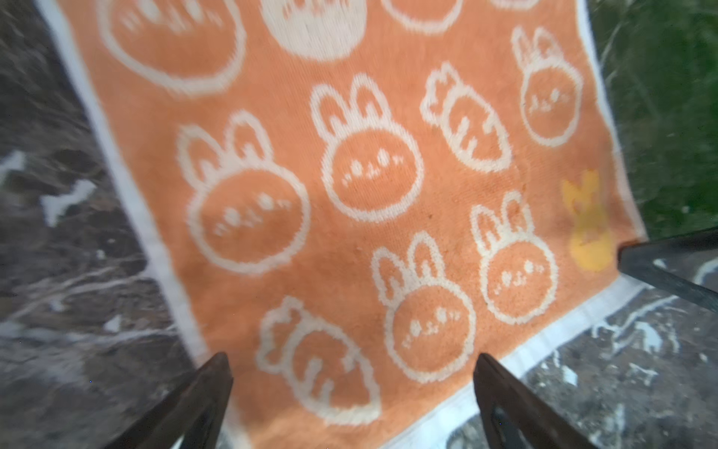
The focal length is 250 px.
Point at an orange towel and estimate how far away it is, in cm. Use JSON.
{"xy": [365, 159], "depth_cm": 12.2}
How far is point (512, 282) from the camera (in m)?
0.142
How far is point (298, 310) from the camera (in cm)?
11.7
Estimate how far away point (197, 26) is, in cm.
11.1
